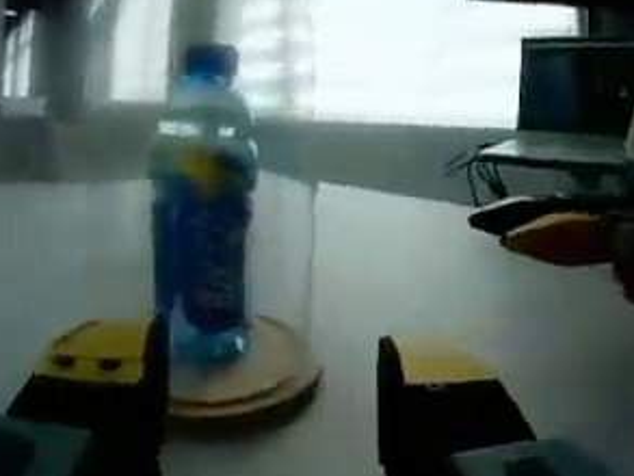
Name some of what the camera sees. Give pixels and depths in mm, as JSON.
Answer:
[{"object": "laptop", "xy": [576, 87], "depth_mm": 876}]

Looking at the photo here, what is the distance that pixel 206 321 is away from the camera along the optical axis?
296 mm

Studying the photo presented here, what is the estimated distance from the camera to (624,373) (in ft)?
0.96

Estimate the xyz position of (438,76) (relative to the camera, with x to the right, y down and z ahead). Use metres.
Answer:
(0.420, -0.532, 1.455)

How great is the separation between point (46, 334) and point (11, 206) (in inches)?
21.78

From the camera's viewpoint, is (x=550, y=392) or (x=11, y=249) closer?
(x=550, y=392)

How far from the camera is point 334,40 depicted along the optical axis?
68.51 inches

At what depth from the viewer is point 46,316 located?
36.2cm

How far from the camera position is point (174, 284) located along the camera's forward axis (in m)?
0.29

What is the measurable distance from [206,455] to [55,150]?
40.81 inches

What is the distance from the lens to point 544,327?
1.286ft

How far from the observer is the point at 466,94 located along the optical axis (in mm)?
1394

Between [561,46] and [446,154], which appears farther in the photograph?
[446,154]

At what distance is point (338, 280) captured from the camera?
1.745 feet

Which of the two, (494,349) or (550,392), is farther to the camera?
(494,349)

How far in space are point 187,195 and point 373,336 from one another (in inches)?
8.28

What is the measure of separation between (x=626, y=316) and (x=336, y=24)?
5.411 ft

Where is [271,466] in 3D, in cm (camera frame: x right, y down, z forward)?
(-2.2, 12.8, 23.1)
